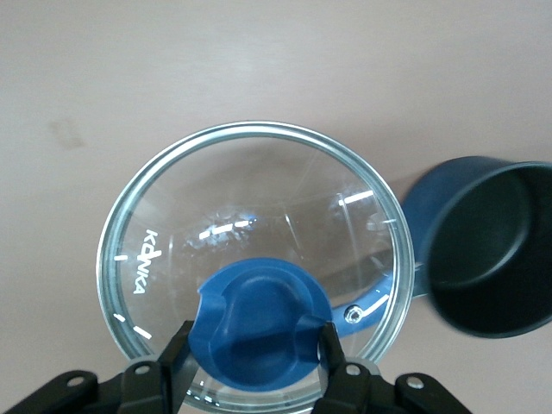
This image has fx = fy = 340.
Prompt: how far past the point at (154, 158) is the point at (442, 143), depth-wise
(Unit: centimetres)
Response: Depth difference is 17.3 cm.

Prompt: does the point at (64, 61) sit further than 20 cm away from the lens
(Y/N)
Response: Y.

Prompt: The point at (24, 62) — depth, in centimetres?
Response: About 30.3 cm from the camera.

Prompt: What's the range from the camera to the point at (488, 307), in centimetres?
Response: Estimated at 34.4 cm.

